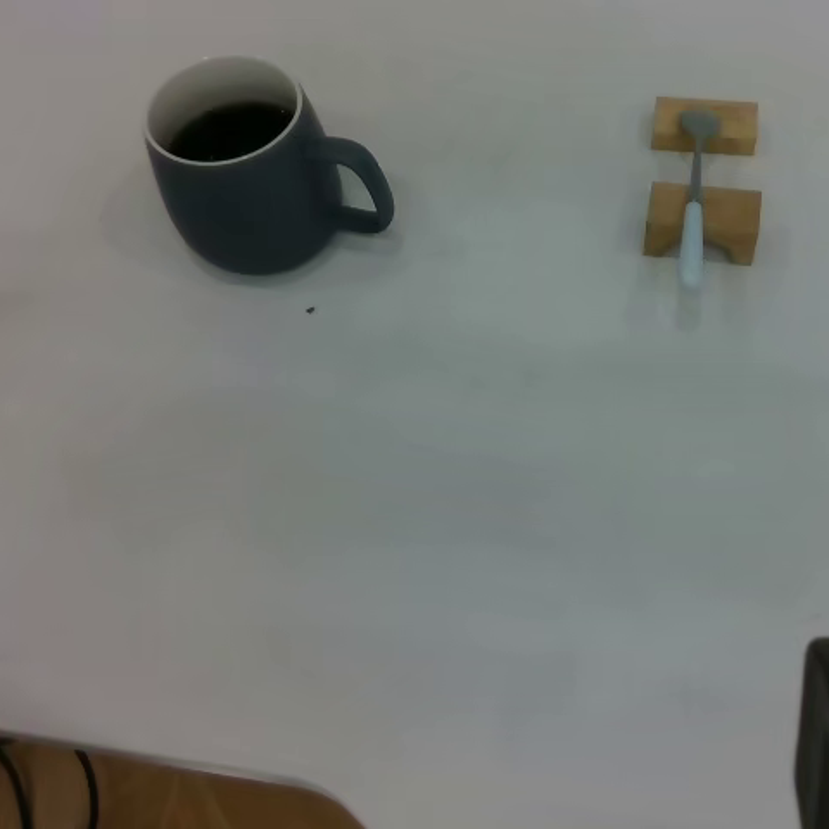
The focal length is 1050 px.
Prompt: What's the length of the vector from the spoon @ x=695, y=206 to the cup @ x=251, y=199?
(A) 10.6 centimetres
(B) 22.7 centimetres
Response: (B)

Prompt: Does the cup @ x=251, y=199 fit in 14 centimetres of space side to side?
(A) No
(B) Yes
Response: (B)

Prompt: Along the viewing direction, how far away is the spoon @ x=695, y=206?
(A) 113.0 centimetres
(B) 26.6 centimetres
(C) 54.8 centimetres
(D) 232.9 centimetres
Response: (C)

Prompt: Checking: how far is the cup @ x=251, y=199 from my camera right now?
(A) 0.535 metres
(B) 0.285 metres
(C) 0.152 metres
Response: (A)

